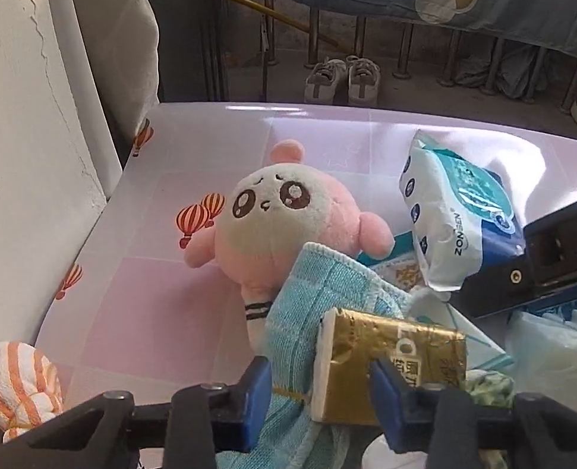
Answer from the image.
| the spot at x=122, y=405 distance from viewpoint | 0.090 m |
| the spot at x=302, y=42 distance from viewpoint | 1.364 m |
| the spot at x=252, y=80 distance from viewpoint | 1.241 m |
